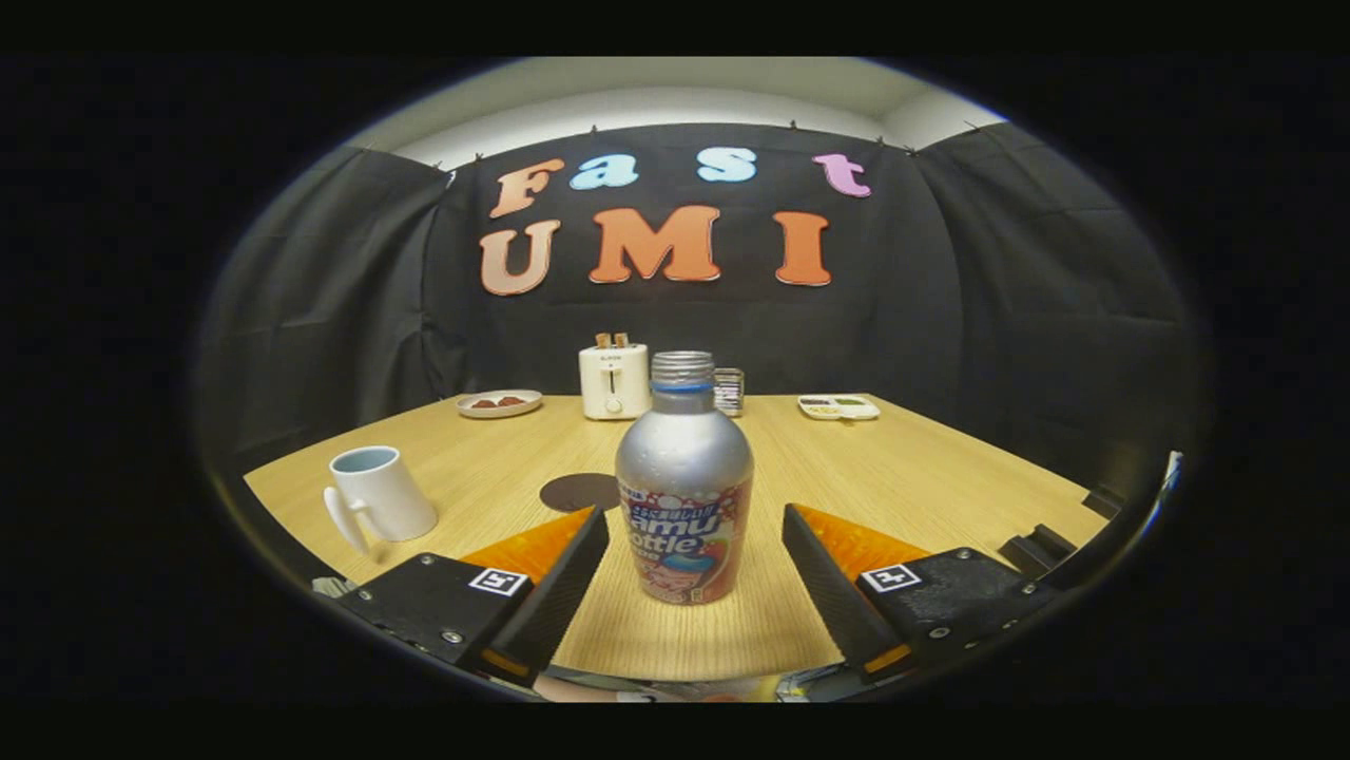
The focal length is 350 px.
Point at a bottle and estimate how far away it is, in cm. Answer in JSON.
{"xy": [685, 480], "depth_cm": 15.1}
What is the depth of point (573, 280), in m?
0.85
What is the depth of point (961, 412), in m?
0.82
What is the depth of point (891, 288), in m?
0.81
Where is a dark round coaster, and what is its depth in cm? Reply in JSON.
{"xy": [578, 491], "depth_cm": 37.0}
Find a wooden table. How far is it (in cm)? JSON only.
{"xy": [928, 475], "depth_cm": 35.5}
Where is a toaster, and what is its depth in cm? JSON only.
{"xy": [614, 380], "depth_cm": 61.0}
